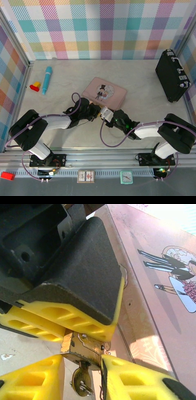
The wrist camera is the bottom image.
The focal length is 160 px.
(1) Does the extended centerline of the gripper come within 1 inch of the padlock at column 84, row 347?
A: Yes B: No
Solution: A
